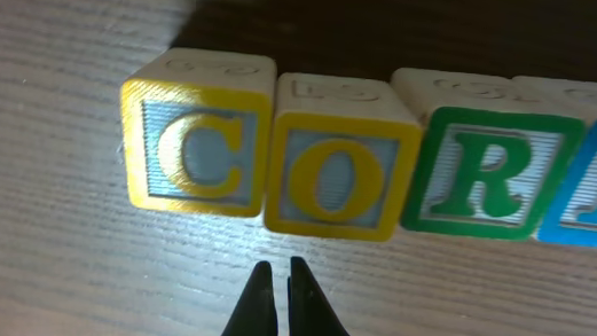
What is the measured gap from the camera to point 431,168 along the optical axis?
77 millimetres

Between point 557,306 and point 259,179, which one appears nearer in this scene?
point 259,179

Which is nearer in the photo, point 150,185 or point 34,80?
point 150,185

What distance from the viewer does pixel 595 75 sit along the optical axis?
100 millimetres

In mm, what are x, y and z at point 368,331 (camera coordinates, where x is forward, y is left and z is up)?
(145, -26, -62)

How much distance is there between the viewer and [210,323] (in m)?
0.142

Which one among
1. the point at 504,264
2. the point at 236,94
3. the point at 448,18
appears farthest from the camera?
the point at 504,264

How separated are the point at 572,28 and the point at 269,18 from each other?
0.074 meters

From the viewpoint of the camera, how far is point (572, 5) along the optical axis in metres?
0.092

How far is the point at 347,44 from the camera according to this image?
9.5cm

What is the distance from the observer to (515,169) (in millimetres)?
77

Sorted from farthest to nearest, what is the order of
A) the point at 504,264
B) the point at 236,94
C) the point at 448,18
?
the point at 504,264
the point at 448,18
the point at 236,94

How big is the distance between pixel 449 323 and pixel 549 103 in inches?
3.75

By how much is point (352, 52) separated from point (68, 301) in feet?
0.445

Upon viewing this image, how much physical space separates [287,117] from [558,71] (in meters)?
0.077

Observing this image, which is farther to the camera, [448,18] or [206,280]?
[206,280]

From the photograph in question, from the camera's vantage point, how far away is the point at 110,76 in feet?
0.317

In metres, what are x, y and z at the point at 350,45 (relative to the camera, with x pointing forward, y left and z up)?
(0.095, -0.013, 0.031)

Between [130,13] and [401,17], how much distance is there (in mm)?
68

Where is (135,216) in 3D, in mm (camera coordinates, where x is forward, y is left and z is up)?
(118, 53, -16)

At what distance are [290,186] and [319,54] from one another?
0.039 m

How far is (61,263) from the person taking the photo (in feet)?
0.418

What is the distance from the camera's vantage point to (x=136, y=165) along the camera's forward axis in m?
0.075
